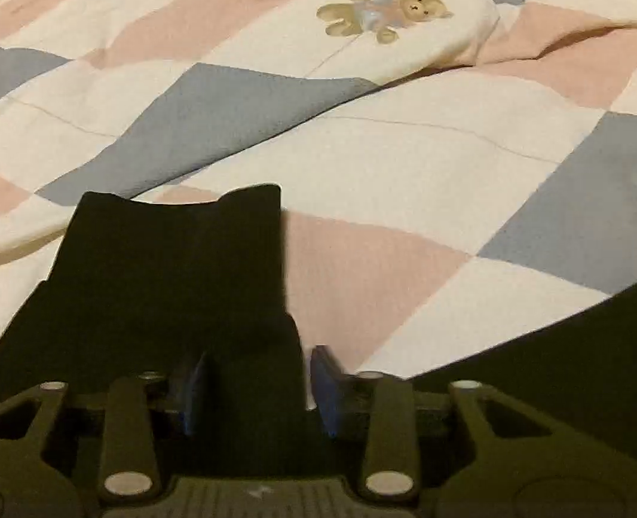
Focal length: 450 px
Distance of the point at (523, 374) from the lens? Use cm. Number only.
13.5
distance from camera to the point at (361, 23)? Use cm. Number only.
23.7
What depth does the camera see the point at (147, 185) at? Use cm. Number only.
21.6
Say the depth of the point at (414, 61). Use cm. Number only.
22.3
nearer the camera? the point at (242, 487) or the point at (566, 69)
point at (242, 487)
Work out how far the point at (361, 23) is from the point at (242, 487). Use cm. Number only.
25.0
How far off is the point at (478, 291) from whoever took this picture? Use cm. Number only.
15.6
